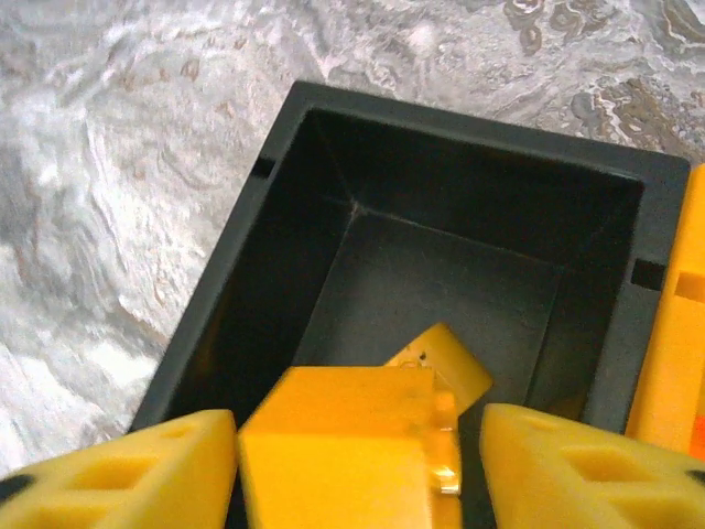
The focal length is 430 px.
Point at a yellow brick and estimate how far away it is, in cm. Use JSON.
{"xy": [332, 442], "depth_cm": 8.8}
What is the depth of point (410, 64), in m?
0.23
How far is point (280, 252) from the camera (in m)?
0.15
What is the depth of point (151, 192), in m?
0.24
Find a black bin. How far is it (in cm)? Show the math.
Pixel: (485, 137)
Edge pixels: (211, 255), (647, 343)
Span in the image = √((647 - 211)² + (343 - 255)²) = 445 px
Real span ≈ 11.9 cm
Distance = focal length × real span / span in the image = 430 × 11.9 / 445 = 11.5 cm
